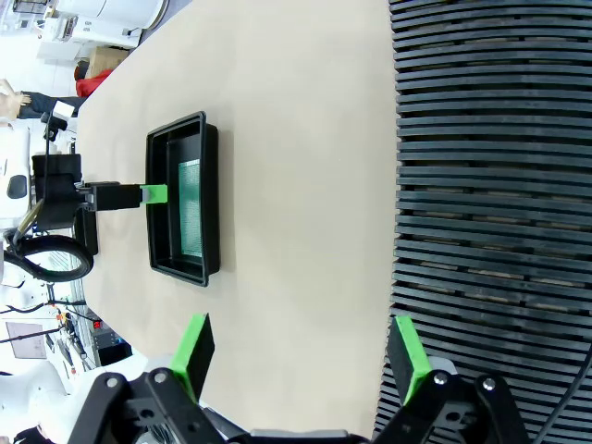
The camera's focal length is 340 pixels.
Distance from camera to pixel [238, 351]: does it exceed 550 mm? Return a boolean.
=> False
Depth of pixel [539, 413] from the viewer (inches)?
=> 5.7 in.
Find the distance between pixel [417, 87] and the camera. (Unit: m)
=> 0.188 m.
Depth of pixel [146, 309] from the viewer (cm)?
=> 52.8 cm.
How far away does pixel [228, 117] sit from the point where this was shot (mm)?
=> 341 mm.
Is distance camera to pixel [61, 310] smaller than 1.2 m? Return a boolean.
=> False
